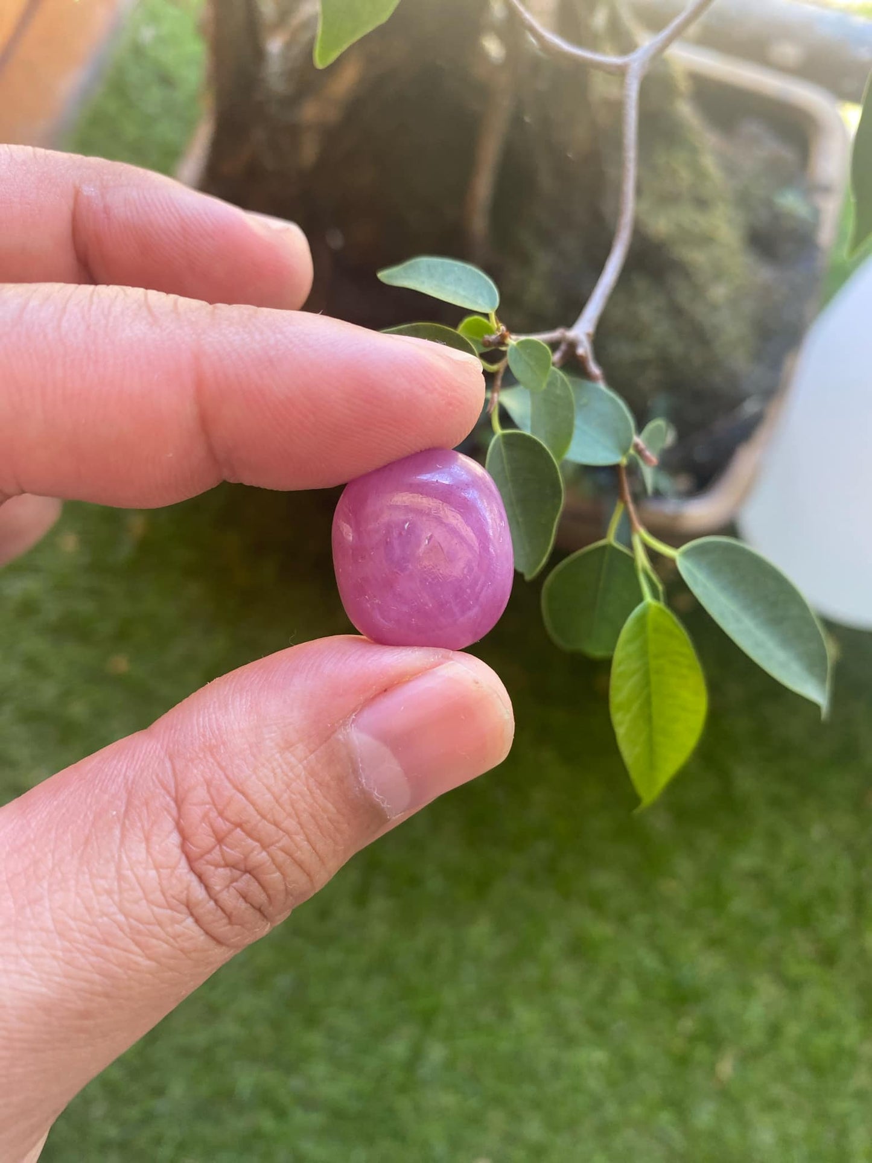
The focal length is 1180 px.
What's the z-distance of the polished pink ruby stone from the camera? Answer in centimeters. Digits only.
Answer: 12.8
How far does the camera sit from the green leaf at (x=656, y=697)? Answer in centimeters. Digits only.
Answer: 14.8
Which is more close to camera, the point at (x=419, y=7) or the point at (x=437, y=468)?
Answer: point at (x=437, y=468)
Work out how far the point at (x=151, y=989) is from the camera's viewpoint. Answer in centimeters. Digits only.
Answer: 13.6
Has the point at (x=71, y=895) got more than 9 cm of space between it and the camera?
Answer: yes
